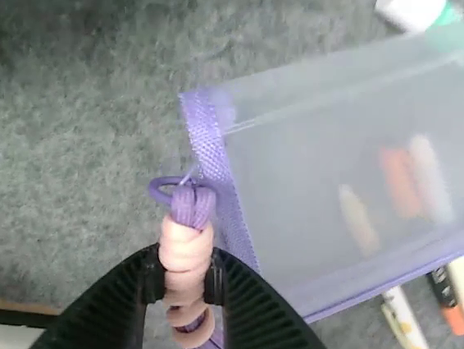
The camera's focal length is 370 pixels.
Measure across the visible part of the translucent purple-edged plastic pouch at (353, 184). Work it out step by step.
True size ≈ 13.9 cm
Endpoints: (320, 57), (382, 291)
Size in the image = √((382 − 320)² + (291 − 57)²) = 242 px
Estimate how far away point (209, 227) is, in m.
0.116
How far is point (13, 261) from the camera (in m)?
0.199
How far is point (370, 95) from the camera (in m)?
0.187
